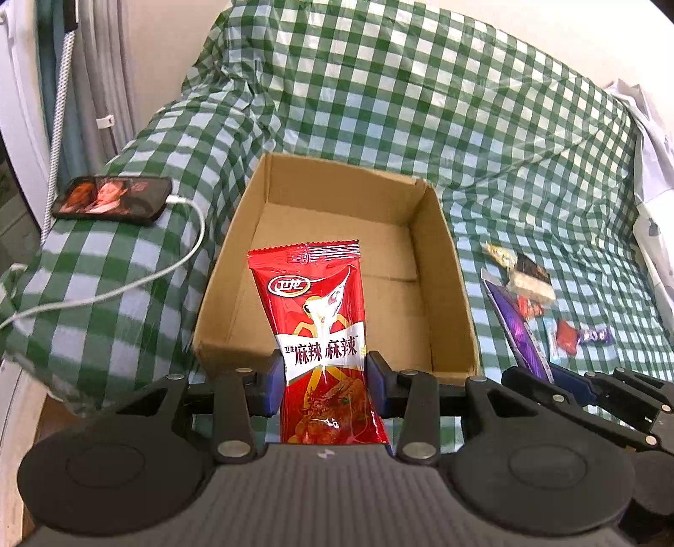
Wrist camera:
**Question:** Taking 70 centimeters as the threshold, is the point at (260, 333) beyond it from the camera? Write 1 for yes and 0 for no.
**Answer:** 0

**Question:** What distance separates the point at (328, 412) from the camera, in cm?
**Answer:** roughly 13.6 centimeters

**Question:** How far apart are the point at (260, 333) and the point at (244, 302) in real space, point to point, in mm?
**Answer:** roughly 52 millimeters

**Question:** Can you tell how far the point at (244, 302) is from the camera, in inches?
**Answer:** roughly 15.9 inches

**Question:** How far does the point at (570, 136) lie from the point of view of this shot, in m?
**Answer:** roughly 0.616 meters

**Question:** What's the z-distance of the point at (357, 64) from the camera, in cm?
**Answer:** roughly 57.0 centimeters

